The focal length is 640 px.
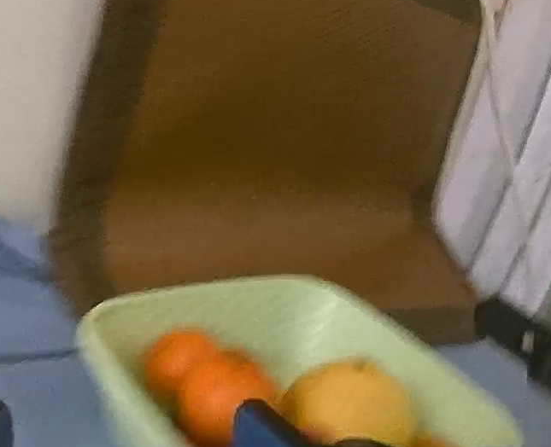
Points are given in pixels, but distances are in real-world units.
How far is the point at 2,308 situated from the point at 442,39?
42.2cm

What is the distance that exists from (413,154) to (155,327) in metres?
0.360

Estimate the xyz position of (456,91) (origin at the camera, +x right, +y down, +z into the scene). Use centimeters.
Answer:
(17.7, -12.6, 58.7)

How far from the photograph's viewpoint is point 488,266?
26.04 inches

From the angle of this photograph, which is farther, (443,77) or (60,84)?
(443,77)

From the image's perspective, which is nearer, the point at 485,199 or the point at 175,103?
the point at 175,103

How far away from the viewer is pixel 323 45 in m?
0.458

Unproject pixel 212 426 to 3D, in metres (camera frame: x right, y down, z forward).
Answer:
(-0.024, 0.081, 0.244)

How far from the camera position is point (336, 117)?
0.504 m

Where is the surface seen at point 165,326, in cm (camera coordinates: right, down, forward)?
(-5.5, 5.2, 31.7)

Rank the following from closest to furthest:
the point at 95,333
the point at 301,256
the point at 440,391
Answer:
1. the point at 95,333
2. the point at 440,391
3. the point at 301,256

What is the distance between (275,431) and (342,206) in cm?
45.2

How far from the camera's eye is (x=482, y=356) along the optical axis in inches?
19.31

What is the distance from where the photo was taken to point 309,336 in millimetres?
378

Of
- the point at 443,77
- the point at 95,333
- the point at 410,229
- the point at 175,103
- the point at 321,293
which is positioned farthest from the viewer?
the point at 410,229

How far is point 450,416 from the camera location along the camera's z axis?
0.317m

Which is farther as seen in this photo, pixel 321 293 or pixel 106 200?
pixel 106 200

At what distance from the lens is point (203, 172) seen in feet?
1.507

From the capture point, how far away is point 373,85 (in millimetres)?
510

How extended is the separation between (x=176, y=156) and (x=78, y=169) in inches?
2.77

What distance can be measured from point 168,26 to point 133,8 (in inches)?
1.08

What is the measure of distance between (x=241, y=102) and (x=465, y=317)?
10.13 inches

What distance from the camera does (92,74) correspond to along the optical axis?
378 mm
